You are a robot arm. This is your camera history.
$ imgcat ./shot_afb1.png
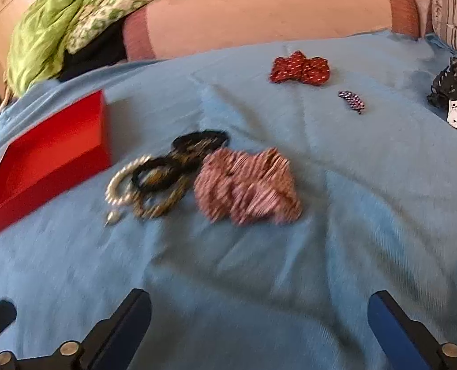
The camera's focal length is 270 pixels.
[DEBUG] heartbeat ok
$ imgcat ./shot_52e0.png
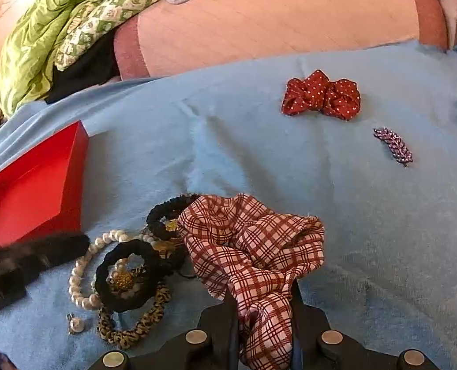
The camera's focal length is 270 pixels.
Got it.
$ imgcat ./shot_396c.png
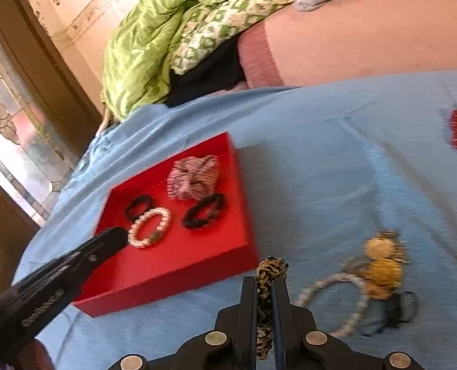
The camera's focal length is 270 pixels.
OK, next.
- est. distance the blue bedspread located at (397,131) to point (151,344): 0.379 m.
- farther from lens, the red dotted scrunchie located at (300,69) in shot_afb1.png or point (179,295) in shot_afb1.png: The red dotted scrunchie located at (300,69) in shot_afb1.png.
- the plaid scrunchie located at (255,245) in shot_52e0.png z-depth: 0.117 m.
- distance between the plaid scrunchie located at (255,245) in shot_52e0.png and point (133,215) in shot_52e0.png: 0.161 m.
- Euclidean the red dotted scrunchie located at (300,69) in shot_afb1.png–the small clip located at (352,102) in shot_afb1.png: 0.096 m.
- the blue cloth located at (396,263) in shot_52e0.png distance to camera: 0.144 m.
